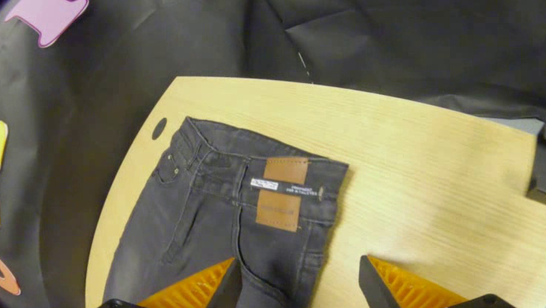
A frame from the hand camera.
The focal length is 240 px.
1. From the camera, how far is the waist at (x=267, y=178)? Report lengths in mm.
Estimated at 181 mm.
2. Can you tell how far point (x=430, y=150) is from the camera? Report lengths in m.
0.134 m.
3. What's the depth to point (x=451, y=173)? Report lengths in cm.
11.9 cm or so.
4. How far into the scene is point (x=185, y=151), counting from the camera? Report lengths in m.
Approximately 0.309 m.
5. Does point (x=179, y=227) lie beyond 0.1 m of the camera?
yes
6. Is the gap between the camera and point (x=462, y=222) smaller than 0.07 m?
no
